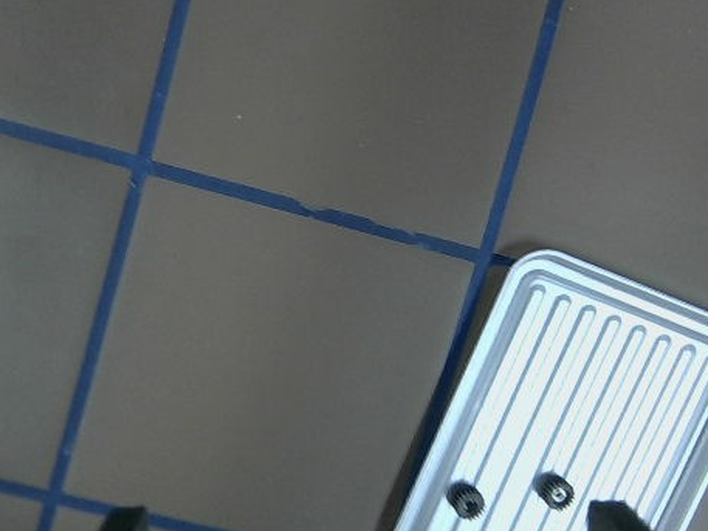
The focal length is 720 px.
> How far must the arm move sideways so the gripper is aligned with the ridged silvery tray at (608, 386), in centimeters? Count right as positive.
19.7
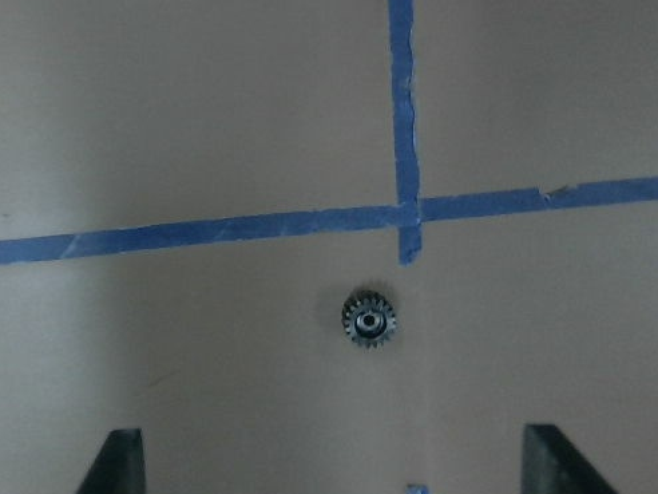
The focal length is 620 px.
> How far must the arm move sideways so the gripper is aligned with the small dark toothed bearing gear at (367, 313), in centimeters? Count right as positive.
2.3
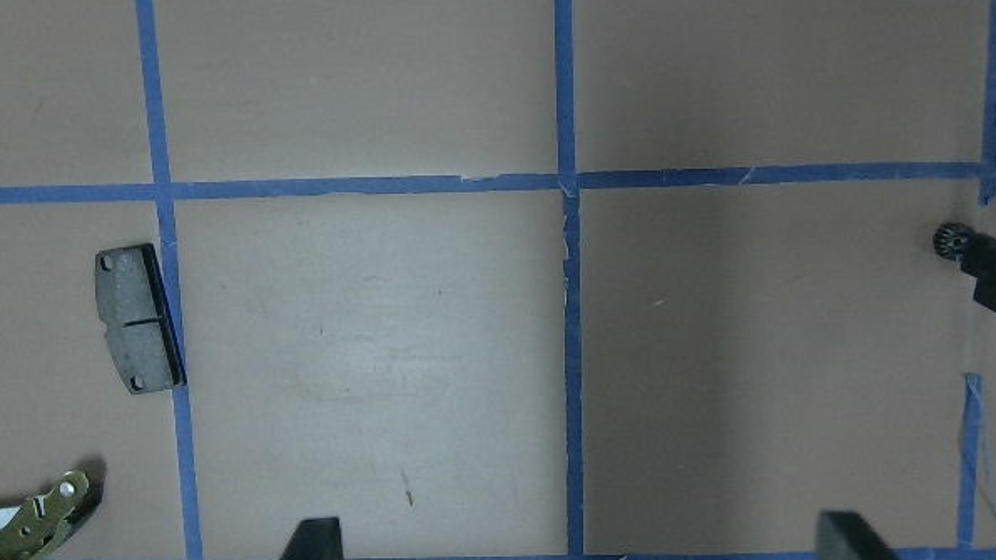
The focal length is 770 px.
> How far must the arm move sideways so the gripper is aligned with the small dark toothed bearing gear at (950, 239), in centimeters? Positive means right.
23.7
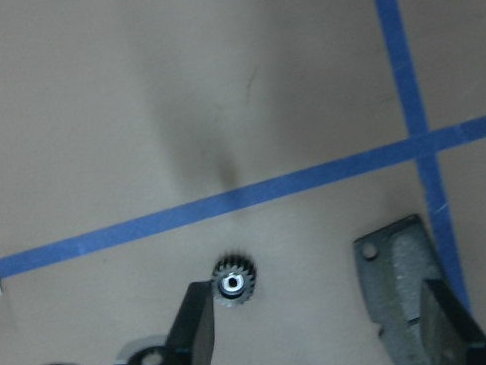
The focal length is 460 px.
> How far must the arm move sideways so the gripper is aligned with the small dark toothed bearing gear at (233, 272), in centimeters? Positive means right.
-3.5
